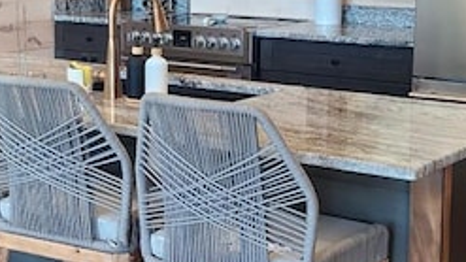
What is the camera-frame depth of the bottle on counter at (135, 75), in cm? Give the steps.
Opposite edges: (137, 44), (133, 98)
Physical size parallel to the image plane ≈ 17.5 cm
Size in pixels = √((137 − 133)² + (98 − 44)²) = 54 px
Focal length ≈ 1050 px
Distance = focal length × physical size / size in pixels = 1050 × 17.5 / 54 = 340.3 cm
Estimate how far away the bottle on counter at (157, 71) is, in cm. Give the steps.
Opposite edges: (156, 47), (156, 95)
Physical size parallel to the image plane ≈ 14.7 cm
Size in pixels = 95 − 47 = 48 px
Distance = focal length × physical size / size in pixels = 1050 × 14.7 / 48 = 321.6 cm
